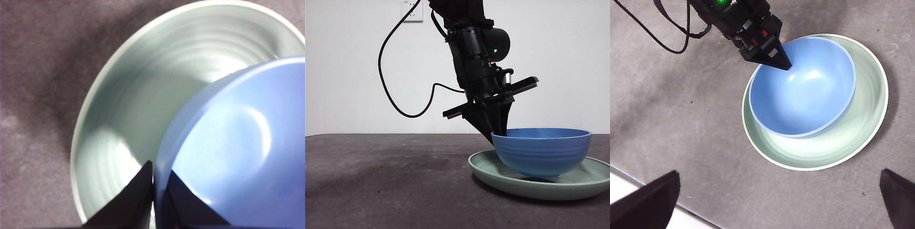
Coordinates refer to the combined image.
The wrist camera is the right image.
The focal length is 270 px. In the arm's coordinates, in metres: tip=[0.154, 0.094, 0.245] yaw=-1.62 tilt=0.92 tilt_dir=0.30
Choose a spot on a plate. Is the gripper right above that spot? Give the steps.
Plate: at (860, 126)
Going straight down, the gripper lands at: (859, 225)
Gap right in the image ~ 0.015 m
Gap up in the image ~ 0.115 m
Image right, in the arm's axes = (cos(yaw), sin(yaw)) = (cos(-1.62), sin(-1.62)) = (-0.049, -0.999)
Image up, in the arm's axes = (-sin(yaw), cos(yaw)) = (0.999, -0.049)
Move = gap right * image right + gap up * image up = 0.015 * (-0.049, -0.999) + 0.115 * (0.999, -0.049) = (0.114, -0.021) m
New position = tip + move = (0.154, 0.094) + (0.114, -0.021) = (0.268, 0.073) m
Length of the move = sqrt(0.114**2 + (-0.021)**2) = 0.116 m
Lined up (within 0.02 m)? 0.116 >= 0.02, so no
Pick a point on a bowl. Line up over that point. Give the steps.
Bowl: at (802, 86)
Going straight down, the gripper lands at: (859, 225)
Gap right in the image ~ -0.055 m
Gap up in the image ~ 0.184 m
Image right, in the arm's axes = (cos(yaw), sin(yaw)) = (cos(-1.62), sin(-1.62)) = (-0.049, -0.999)
Image up, in the arm's axes = (-sin(yaw), cos(yaw)) = (0.999, -0.049)
Move = gap right * image right + gap up * image up = -0.055 * (-0.049, -0.999) + 0.184 * (0.999, -0.049) = (0.187, 0.046) m
New position = tip + move = (0.154, 0.094) + (0.187, 0.046) = (0.341, 0.140) m
Length of the move = sqrt(0.187**2 + 0.046**2) = 0.193 m
Lined up before the move (within 0.02 m)? 0.193 >= 0.02, so no
